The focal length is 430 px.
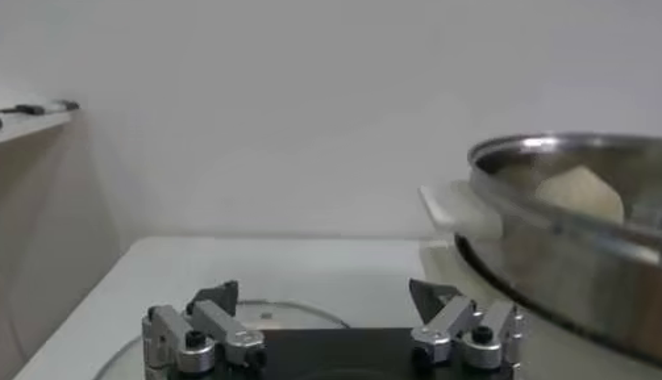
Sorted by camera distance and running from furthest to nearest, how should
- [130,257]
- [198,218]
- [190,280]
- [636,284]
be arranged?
[198,218], [130,257], [190,280], [636,284]

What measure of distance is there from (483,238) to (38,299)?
78.3 centimetres

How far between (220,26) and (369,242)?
398 mm

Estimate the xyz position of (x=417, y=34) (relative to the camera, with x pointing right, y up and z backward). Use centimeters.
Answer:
(12.3, 22.1, -62.3)

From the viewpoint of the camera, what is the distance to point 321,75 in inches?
25.13

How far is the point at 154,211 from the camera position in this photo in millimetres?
696

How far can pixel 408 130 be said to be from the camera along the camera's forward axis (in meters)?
0.669

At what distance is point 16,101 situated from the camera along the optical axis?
2.086 feet

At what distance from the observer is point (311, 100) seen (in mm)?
649

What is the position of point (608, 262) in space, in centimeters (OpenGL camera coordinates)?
(14.6, -3.8, -23.6)

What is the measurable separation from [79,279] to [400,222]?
0.565 metres

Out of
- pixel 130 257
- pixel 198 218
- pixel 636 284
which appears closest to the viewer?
pixel 636 284

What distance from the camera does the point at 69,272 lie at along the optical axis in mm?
726

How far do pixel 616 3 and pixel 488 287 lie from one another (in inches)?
20.81

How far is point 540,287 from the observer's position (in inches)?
10.70

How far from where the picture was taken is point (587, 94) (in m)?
0.655

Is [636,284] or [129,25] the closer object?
[636,284]

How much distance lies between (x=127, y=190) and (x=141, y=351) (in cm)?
33.3

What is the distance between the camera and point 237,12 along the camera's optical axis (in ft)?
1.988

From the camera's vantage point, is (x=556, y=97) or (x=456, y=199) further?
(x=556, y=97)

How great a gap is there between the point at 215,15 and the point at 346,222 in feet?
1.231

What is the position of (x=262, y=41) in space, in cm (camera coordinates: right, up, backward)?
(-10.0, 21.5, -62.0)
